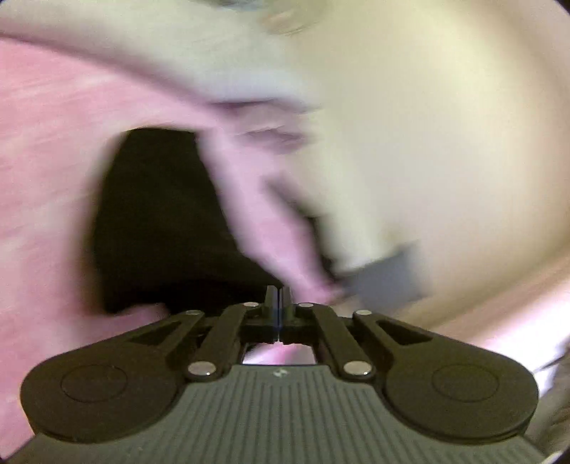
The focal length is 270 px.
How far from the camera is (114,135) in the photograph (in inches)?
15.02

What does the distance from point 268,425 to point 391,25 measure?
161.7 centimetres

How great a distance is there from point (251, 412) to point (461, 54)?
1.583 metres

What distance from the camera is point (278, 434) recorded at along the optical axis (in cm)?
4.3

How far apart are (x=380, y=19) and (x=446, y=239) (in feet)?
4.013

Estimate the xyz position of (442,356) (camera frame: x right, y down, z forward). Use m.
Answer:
(0.047, 0.035, 0.061)

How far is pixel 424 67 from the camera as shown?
1.002 m

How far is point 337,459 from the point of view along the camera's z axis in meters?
0.036

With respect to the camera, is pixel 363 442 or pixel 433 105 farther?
pixel 433 105

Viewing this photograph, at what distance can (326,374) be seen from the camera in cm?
6.2

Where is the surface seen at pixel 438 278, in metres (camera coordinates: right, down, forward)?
(0.786, 0.226, 1.153)

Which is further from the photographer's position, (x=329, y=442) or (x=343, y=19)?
(x=343, y=19)

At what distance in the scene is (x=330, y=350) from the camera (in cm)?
7.1

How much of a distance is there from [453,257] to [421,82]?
88.1 centimetres

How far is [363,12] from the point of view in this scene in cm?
103.9

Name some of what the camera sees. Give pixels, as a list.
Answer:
- black garment (160, 221)
- pink blanket (53, 143)
